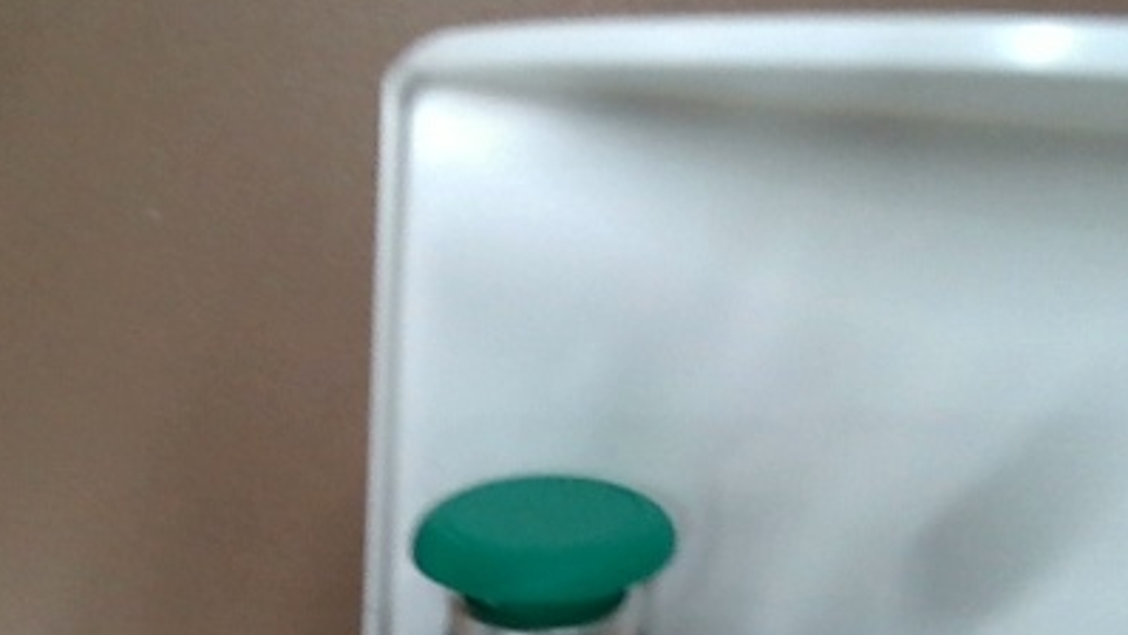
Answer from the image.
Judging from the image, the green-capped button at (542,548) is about four centimetres long.
